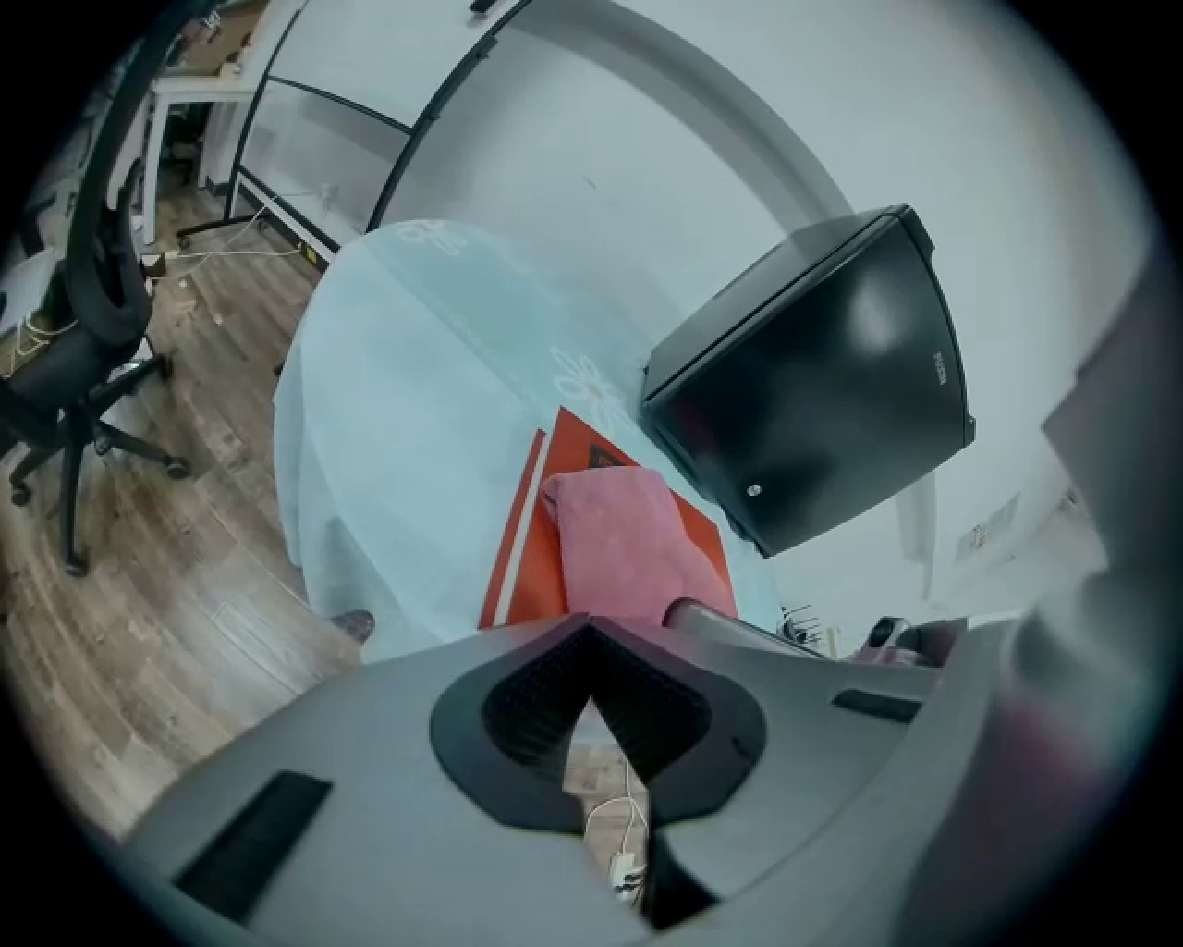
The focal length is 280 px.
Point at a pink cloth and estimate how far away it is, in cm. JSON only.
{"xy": [631, 557], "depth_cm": 15.6}
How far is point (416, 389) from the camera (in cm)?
17.5
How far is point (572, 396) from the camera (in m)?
0.315
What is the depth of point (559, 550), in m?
0.166
